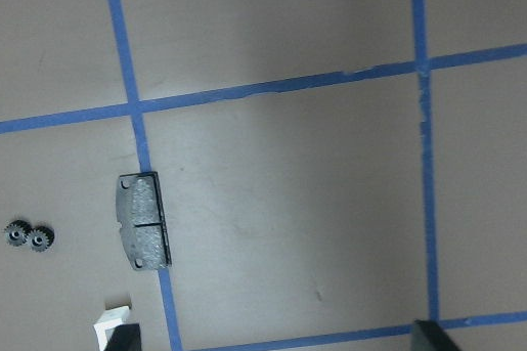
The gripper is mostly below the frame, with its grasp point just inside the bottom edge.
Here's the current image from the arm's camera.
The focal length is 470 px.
**What's the range from the camera to the toothed twin gear seen at (16,231)?**
43.9 cm.

**Left or right of the claw is the toothed twin gear seen at (16,231)?**
Left.

